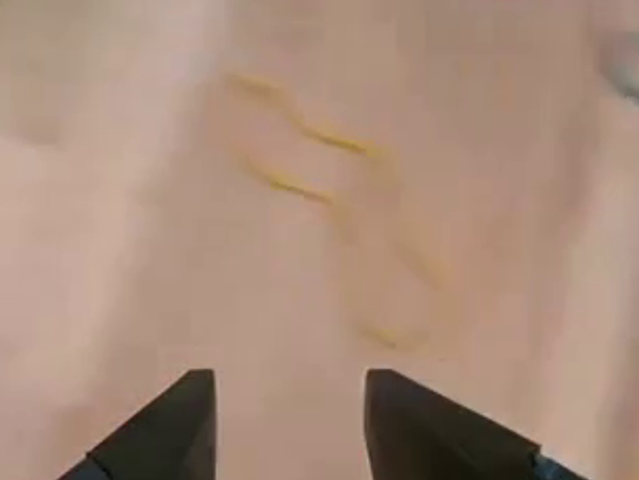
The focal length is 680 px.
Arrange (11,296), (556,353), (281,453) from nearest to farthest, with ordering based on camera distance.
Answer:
1. (11,296)
2. (281,453)
3. (556,353)

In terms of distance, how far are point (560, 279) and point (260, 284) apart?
148 millimetres

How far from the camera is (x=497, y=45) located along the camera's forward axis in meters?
0.36

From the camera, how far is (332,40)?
327 millimetres

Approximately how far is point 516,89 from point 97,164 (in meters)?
0.21

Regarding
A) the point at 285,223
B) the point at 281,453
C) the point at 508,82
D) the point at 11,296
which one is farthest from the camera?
the point at 508,82

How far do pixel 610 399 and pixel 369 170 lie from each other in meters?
0.16

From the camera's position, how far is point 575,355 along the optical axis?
1.098ft

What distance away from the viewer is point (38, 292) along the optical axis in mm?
260

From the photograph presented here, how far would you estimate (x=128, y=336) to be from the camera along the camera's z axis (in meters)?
0.27

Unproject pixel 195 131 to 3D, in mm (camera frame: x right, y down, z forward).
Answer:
(-55, -47, 296)

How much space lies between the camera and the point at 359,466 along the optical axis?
0.948ft

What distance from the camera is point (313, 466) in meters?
0.28

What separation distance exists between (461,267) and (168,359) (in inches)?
5.59

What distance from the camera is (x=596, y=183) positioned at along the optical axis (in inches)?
14.10

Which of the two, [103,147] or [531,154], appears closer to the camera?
[103,147]

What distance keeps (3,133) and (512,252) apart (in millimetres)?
235

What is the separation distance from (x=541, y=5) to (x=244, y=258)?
20.6cm

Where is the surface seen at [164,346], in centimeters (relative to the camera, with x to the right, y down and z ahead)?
(-6.4, 4.4, 27.2)

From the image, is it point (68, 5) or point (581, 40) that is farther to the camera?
point (581, 40)

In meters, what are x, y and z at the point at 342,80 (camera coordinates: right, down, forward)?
(0.009, -0.073, 0.324)

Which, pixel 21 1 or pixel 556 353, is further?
pixel 556 353

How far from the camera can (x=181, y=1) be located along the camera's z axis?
30.6 centimetres
